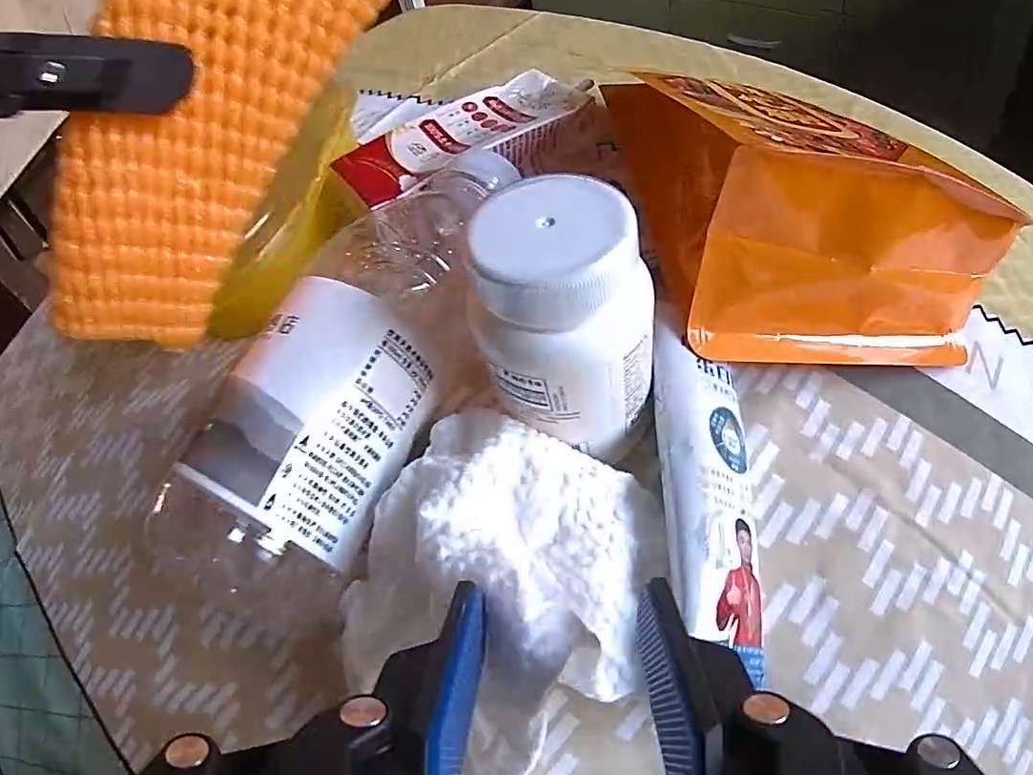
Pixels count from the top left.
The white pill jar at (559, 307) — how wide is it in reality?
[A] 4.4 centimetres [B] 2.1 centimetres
A
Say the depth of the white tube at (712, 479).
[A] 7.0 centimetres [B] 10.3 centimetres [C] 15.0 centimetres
C
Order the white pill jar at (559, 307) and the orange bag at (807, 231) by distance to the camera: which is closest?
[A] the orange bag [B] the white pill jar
B
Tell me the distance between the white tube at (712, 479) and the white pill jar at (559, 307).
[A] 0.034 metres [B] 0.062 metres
B
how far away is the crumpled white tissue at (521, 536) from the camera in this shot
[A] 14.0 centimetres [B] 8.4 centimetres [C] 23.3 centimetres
A
